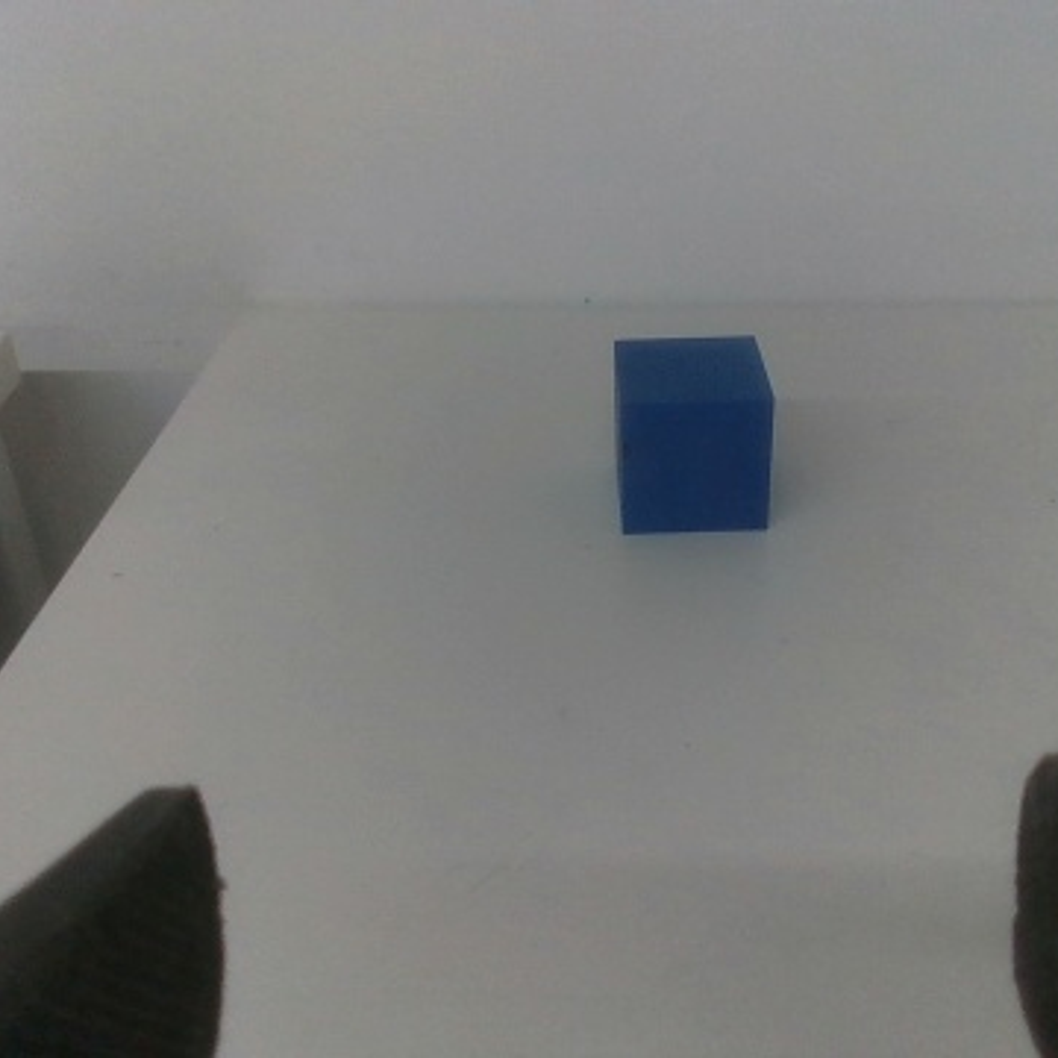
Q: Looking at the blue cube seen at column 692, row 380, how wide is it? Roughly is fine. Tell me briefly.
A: About 50 mm, judging by the image.
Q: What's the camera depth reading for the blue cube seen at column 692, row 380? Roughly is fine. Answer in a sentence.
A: It's 437 mm away.
